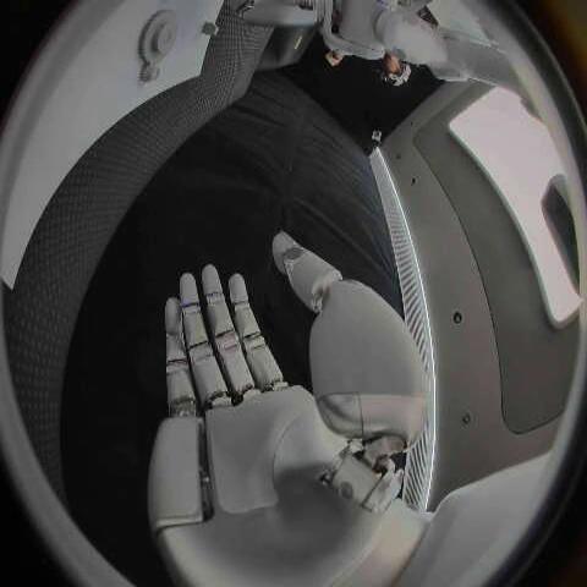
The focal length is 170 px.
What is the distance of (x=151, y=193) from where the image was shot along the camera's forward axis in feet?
0.76

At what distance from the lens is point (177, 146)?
0.878 feet

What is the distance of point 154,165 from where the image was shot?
0.719 feet

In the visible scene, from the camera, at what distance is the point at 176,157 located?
10.88 inches
